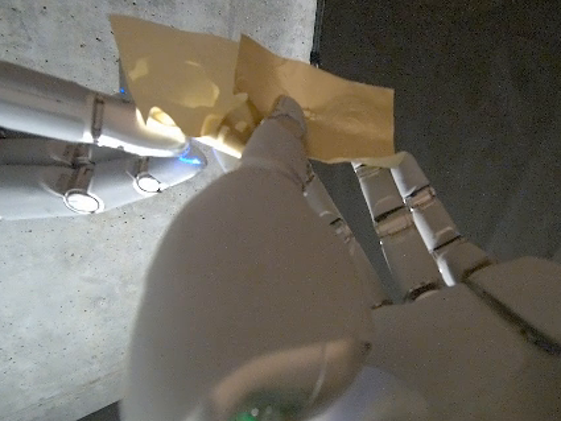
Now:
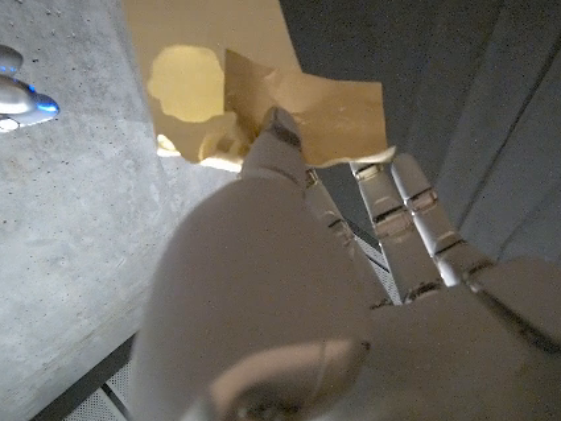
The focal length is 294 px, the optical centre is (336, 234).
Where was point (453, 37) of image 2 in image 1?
[535, 203]
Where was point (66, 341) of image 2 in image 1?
[71, 381]
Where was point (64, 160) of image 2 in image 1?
[142, 215]
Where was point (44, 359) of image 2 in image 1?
[43, 394]
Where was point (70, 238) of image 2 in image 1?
[118, 282]
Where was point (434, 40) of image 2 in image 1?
[514, 201]
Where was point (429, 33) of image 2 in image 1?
[509, 193]
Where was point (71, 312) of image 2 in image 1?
[89, 353]
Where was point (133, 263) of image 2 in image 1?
hidden
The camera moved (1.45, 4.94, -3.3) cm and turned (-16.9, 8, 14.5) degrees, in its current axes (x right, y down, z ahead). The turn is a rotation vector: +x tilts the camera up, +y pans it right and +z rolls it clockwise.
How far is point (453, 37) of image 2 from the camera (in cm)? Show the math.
Same point in image 1: (535, 203)
Lens distortion: small, but non-square pixels can throw off triangulation
Depth ≈ 45.8 cm
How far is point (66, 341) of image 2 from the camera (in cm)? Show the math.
Same point in image 1: (71, 381)
Lens distortion: small, but non-square pixels can throw off triangulation
Depth ≈ 99.0 cm
